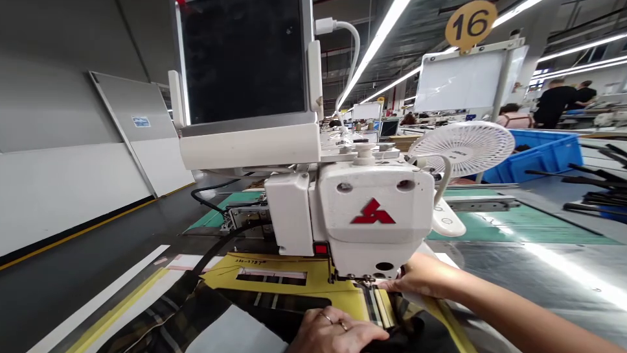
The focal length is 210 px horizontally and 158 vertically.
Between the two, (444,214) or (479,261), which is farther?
(479,261)

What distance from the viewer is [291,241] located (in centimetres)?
23.3

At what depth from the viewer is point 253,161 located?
0.679 ft

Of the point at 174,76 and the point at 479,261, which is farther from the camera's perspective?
the point at 479,261

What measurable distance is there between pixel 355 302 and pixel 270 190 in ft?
0.83

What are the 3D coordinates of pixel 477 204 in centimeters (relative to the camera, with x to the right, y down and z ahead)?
(37.1, 9.0, 55.8)

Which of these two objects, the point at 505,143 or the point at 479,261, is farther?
the point at 505,143

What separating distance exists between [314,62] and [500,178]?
1.44 metres

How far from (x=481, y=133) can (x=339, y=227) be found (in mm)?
431

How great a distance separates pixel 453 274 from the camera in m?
0.26

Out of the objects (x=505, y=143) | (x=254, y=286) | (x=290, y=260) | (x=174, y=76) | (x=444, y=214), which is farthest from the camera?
(x=505, y=143)

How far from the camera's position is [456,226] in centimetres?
24.6

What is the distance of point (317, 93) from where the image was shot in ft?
0.66

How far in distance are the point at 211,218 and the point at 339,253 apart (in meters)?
0.47

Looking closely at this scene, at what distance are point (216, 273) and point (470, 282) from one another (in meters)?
0.36

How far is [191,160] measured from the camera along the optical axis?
21.0cm

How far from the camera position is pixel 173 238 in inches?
18.24

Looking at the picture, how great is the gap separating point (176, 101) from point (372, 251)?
302 millimetres

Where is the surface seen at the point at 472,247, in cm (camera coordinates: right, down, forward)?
(29.5, 18.5, 44.6)

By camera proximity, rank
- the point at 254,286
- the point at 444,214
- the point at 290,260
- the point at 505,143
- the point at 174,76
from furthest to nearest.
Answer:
the point at 505,143 → the point at 290,260 → the point at 254,286 → the point at 444,214 → the point at 174,76

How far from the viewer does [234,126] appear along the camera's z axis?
21.2 cm

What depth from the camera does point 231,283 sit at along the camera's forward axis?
1.015ft

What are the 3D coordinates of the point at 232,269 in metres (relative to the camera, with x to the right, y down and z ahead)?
(-0.153, 0.232, 0.345)
